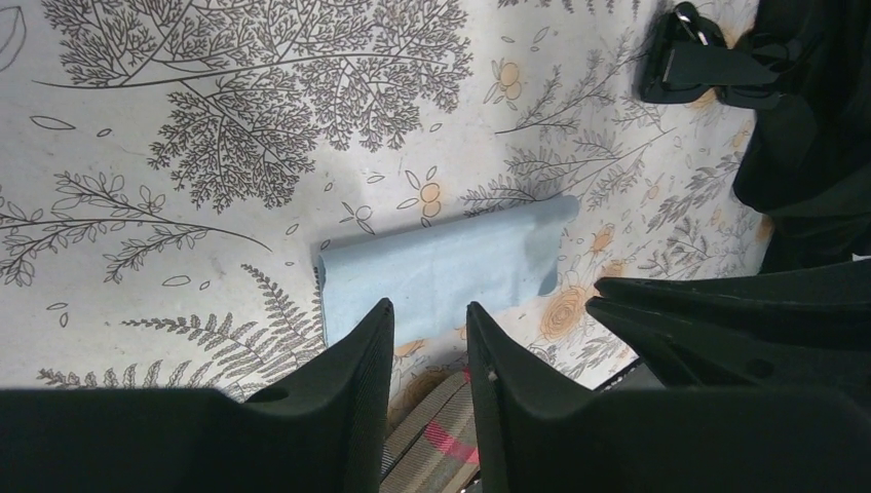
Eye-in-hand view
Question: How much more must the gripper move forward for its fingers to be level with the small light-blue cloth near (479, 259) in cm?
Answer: 6.1 cm

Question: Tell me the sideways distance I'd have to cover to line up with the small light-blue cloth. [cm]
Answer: right: 2.3 cm

